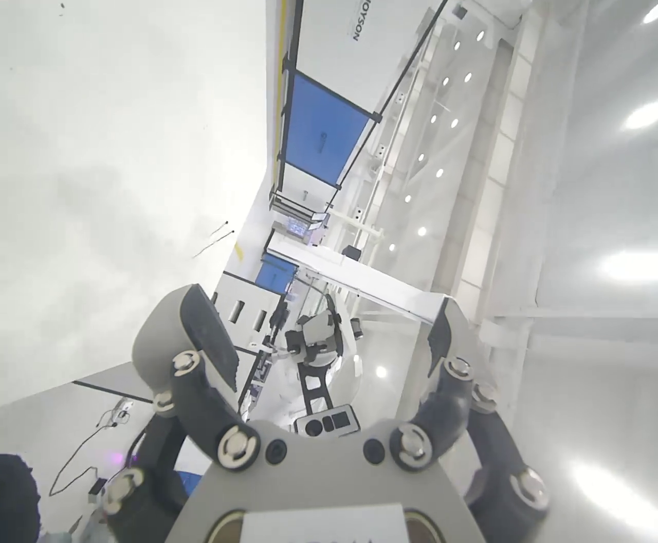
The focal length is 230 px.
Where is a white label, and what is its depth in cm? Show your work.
Pixel: (373, 523)
Edges: (243, 523), (404, 523)
Apparent size = 404 - 243 = 161 px
Actual size ≈ 3.3 cm
Distance from the camera = focal length × actual size / apparent size = 230 × 3.3 / 161 = 4.7 cm
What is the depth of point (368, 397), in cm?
401.0
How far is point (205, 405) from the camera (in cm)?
7.0
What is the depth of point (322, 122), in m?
2.496
